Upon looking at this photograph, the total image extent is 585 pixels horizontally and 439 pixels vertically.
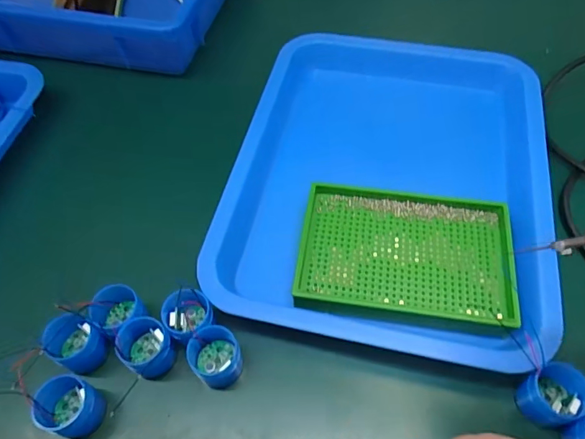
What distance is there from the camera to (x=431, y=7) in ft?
2.052

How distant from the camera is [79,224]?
0.431 metres

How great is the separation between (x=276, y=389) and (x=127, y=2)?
452 mm

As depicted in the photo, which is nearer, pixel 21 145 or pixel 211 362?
pixel 211 362

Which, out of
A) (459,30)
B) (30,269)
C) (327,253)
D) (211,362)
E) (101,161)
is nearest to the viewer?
(211,362)

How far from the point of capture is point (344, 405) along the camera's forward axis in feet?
0.870

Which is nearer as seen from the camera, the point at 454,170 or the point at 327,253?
the point at 327,253

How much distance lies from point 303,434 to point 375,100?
294 mm

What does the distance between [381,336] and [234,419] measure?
100 mm

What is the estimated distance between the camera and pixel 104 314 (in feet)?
0.945

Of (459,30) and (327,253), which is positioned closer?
(327,253)

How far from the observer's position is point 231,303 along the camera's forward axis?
281 mm

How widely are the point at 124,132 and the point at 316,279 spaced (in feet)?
0.961

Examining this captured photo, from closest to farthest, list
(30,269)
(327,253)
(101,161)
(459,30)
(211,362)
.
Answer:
(211,362), (327,253), (30,269), (101,161), (459,30)

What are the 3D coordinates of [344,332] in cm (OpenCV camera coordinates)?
(3.2, 7.0, 28.0)

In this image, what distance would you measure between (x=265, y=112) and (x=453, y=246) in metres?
0.179

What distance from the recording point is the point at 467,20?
623 mm

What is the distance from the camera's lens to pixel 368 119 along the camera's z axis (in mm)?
417

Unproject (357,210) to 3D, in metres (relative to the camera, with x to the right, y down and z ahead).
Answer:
(0.047, -0.007, 0.326)

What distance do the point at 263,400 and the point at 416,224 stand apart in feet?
0.508

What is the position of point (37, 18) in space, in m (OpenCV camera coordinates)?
(-0.240, -0.189, 0.426)

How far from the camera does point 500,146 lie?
0.377 metres

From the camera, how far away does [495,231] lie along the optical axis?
310mm
